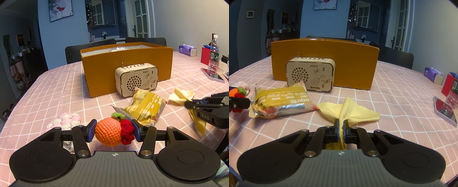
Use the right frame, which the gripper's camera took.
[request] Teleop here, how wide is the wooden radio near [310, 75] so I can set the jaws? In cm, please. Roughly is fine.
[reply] 8
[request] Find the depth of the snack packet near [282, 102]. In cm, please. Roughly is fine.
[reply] 16
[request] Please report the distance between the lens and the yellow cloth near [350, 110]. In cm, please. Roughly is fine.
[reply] 16
